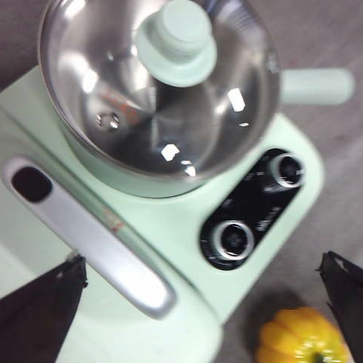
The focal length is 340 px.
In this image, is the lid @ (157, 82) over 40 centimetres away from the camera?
no
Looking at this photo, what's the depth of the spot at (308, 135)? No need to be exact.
That's 40 centimetres.
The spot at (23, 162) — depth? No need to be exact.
Maybe 21 centimetres.
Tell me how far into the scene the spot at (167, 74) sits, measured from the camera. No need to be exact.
Roughly 20 centimetres.
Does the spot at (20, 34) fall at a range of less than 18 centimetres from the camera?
no
